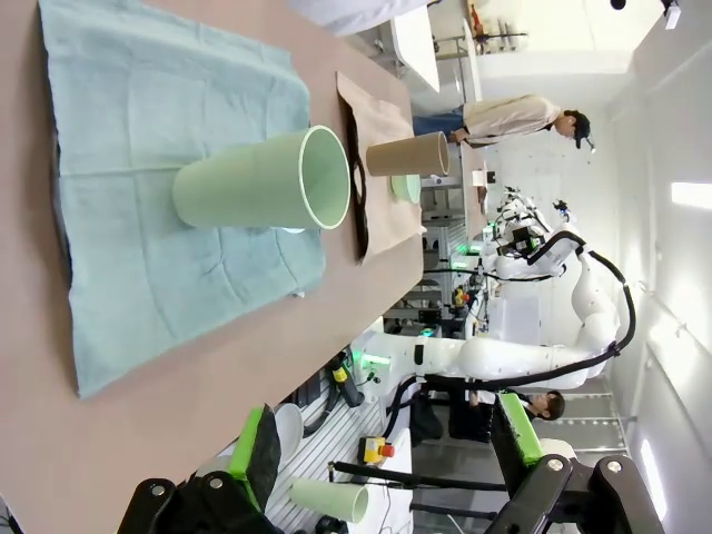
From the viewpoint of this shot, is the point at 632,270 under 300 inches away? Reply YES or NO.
YES

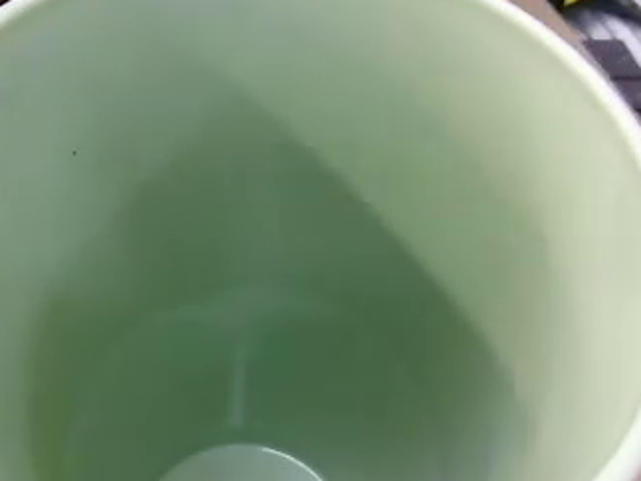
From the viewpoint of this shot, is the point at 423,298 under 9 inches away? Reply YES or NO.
YES

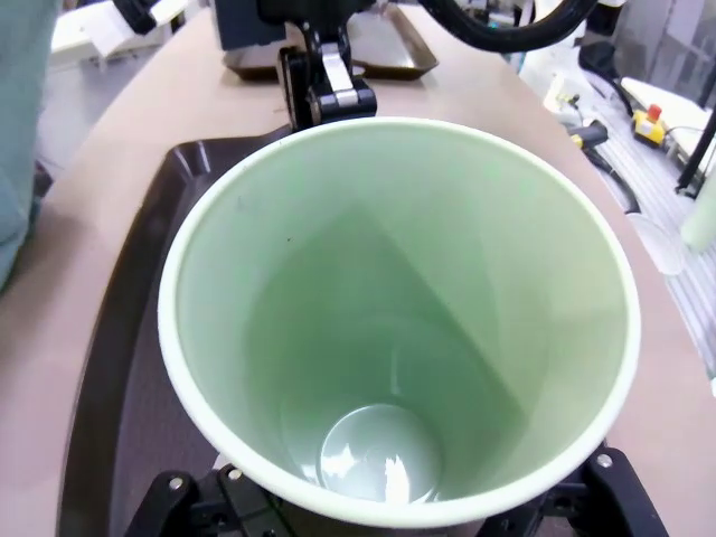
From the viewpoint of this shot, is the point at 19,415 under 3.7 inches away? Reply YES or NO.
NO

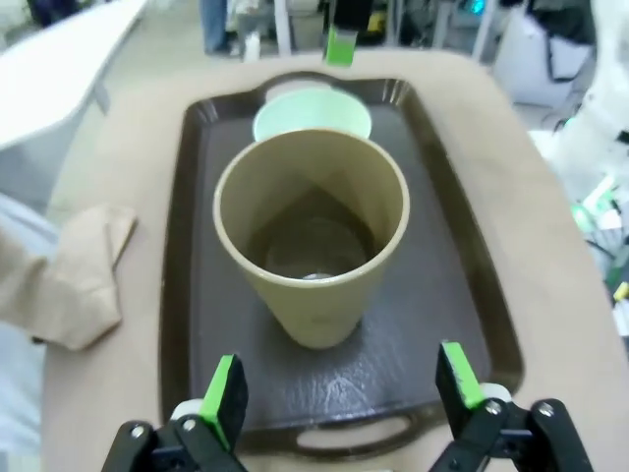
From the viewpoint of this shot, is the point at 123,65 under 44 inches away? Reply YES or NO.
NO

